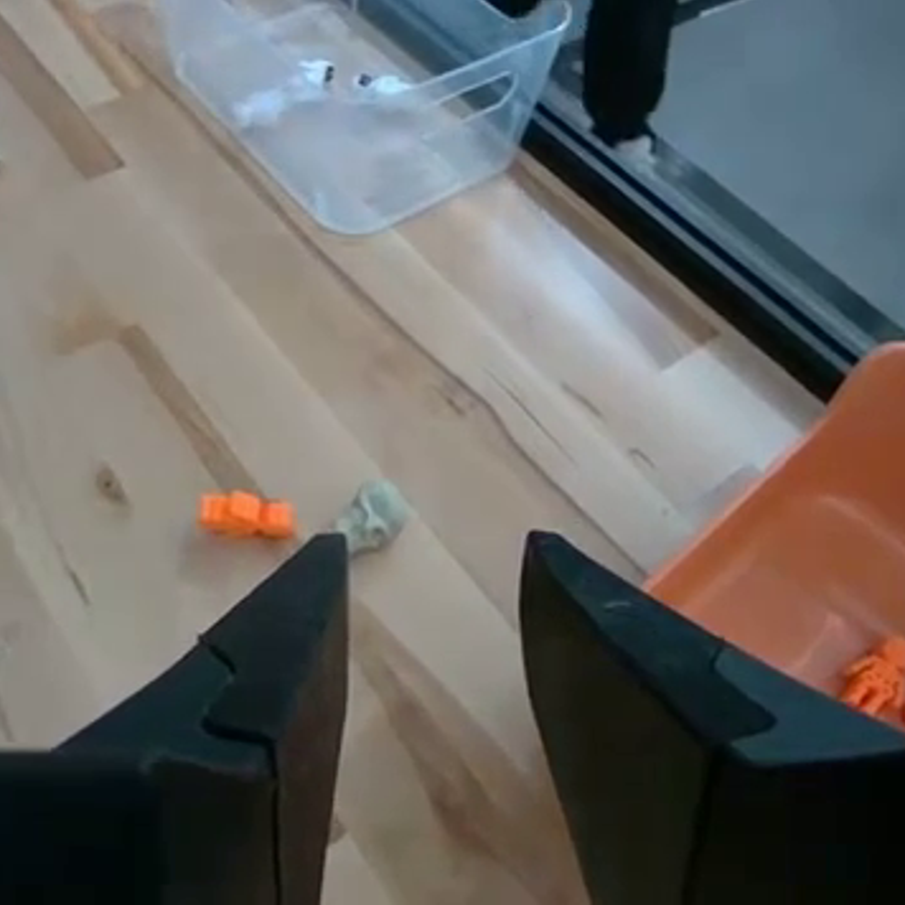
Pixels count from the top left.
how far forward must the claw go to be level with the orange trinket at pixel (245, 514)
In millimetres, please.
Estimated 179 mm.
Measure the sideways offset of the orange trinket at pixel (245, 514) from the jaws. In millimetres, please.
Approximately 58 mm left.
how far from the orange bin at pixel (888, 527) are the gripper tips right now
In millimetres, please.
Something like 287 mm.
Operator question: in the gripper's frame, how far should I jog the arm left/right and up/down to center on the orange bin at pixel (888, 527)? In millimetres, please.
Go 191 mm right and 89 mm down.
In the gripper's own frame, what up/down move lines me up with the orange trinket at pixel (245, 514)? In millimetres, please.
Shift 76 mm down.
